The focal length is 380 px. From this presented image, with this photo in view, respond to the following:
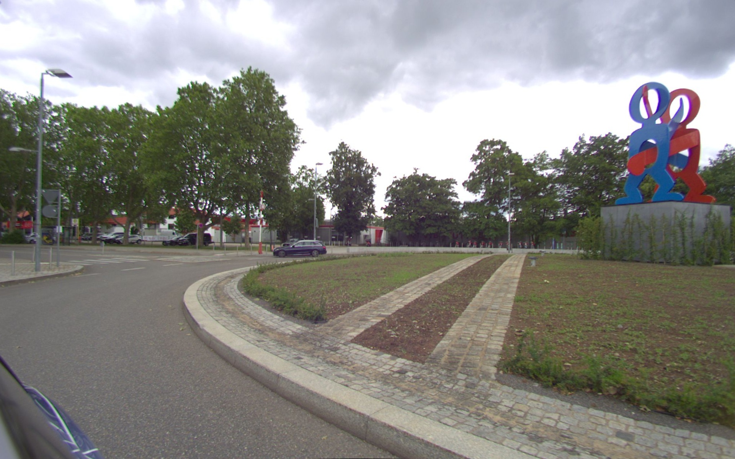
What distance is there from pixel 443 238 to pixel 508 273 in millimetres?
44047

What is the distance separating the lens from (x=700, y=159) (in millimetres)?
15708

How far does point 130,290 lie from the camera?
1254 centimetres

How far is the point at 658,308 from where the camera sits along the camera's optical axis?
6.51 m

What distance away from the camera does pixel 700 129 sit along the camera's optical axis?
15.6 m

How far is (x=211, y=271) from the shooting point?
2124cm

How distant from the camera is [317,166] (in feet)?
119

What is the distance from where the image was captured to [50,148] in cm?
5354

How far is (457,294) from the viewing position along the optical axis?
846 centimetres

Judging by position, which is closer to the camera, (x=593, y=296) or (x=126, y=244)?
(x=593, y=296)

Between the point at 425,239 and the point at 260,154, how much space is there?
29750 mm

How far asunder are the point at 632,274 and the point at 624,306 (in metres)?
5.46

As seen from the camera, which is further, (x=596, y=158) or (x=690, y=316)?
(x=596, y=158)

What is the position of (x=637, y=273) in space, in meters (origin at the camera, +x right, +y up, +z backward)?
(8.25, -1.32, -11.41)

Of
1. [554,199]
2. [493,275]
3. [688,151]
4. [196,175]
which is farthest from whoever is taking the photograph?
[554,199]

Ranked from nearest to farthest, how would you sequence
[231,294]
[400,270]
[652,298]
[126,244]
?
[652,298], [231,294], [400,270], [126,244]

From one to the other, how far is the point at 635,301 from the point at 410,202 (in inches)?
1889

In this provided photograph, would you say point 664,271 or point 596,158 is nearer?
point 664,271

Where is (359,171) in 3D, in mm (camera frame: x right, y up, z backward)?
(-344, 8966, -61681)

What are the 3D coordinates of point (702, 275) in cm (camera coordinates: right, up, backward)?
(966, -132, -1083)

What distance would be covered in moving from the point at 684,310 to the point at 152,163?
47.2 meters

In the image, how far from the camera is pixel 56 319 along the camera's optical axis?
7.76 meters

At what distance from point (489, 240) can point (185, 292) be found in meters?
50.8
